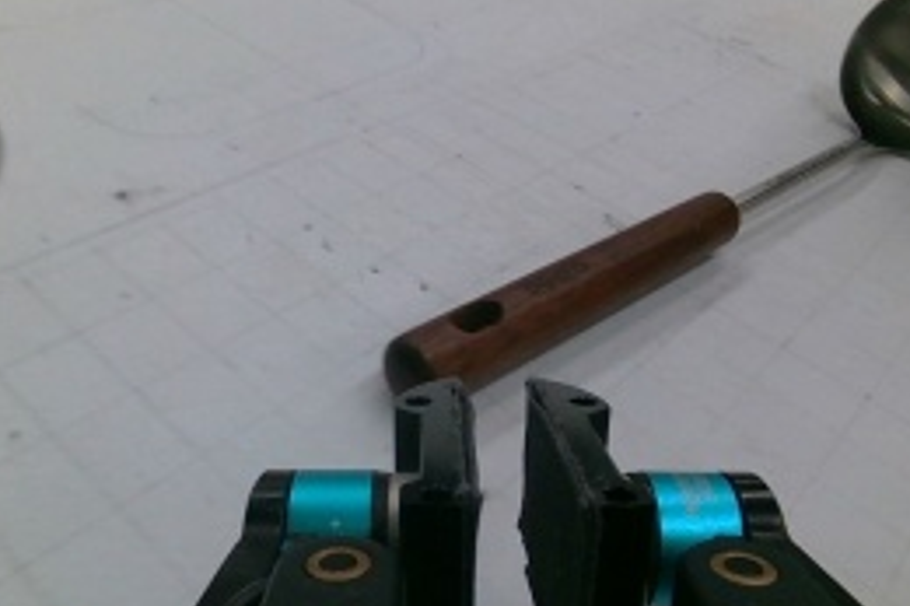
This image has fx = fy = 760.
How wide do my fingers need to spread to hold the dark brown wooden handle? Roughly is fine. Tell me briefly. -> Around 2 centimeters across.
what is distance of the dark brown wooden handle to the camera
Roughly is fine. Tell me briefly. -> Roughly 17 centimeters.
